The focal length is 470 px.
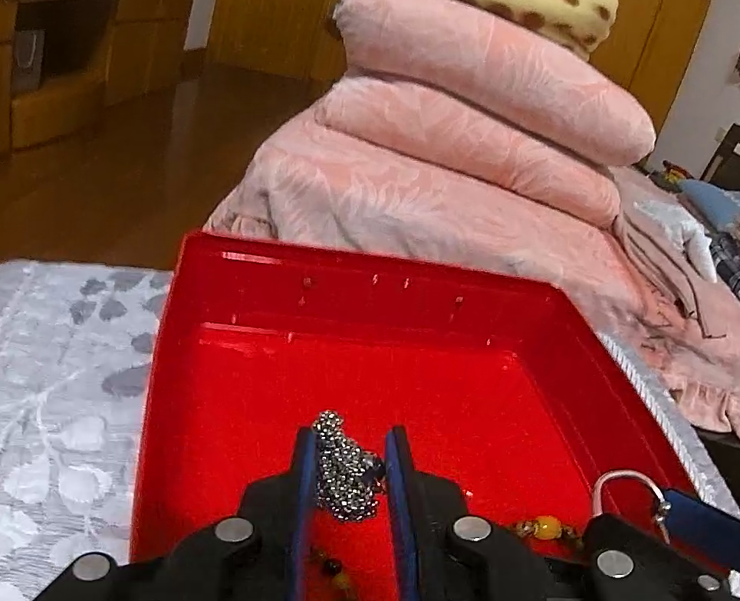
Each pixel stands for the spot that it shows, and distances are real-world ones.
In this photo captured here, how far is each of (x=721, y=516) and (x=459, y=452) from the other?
0.155 m

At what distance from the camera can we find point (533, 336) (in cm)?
33.1

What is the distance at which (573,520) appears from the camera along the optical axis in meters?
0.236

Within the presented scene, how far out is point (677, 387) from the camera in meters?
0.767

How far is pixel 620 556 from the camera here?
6.3 centimetres

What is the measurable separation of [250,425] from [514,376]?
19.3 cm

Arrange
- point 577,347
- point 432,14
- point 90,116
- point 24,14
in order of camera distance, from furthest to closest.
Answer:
point 90,116, point 24,14, point 432,14, point 577,347

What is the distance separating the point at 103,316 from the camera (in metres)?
0.257

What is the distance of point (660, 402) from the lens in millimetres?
359

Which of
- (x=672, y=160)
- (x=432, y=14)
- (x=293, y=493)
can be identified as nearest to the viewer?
(x=293, y=493)

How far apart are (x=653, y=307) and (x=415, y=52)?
610 millimetres

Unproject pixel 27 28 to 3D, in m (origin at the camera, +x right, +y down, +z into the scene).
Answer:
(-1.296, -1.070, 1.223)

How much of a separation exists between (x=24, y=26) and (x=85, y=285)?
1761 millimetres

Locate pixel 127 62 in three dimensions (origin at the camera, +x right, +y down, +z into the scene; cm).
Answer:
(-112.8, -114.2, 180.9)

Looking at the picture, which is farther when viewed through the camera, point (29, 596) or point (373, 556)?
point (373, 556)

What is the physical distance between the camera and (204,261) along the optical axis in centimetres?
24.8

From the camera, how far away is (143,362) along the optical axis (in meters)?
0.240

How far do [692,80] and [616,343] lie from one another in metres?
3.376

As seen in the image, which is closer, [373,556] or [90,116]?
[373,556]

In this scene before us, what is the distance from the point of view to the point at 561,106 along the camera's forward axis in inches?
29.71

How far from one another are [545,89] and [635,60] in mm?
2807

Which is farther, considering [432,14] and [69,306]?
[432,14]

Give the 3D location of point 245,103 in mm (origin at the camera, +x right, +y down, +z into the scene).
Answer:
(-706, -1143, 2495)
